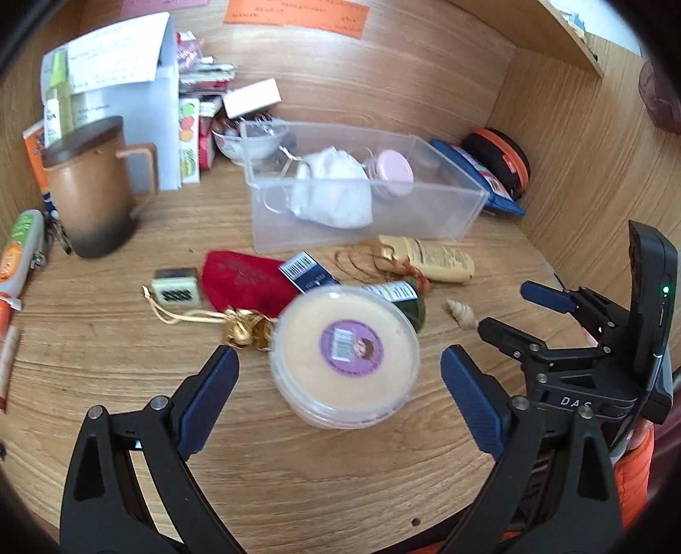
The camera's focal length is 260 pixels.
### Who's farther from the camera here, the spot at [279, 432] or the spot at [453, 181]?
Farther: the spot at [453, 181]

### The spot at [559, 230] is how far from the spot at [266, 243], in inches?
About 17.6 inches apart.

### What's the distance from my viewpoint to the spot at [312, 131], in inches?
The depth is 11.5 inches.

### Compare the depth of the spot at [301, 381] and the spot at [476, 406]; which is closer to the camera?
That's the spot at [476, 406].

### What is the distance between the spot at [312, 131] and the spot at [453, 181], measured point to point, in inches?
Straight line: 7.5 inches.

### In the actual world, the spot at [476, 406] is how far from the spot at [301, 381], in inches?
My estimate is 2.5 inches.

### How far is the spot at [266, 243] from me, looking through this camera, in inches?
The camera is 8.4 inches from the spot at [266, 243].

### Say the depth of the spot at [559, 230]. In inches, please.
That's 12.7 inches.

